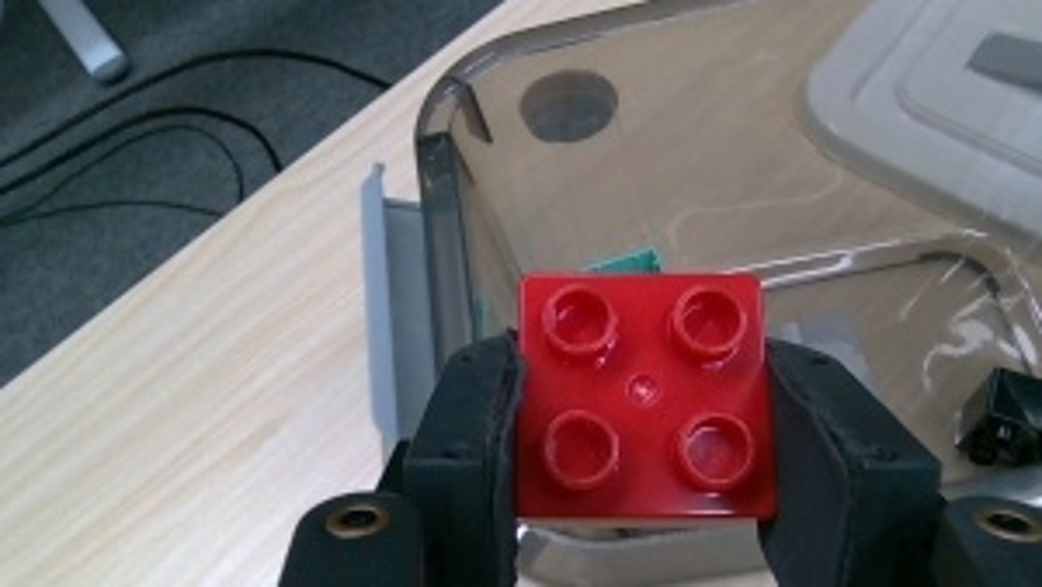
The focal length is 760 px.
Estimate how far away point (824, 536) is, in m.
0.079
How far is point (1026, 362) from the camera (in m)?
0.293
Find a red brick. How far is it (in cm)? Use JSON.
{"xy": [640, 404], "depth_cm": 9.6}
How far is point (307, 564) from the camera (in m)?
0.065
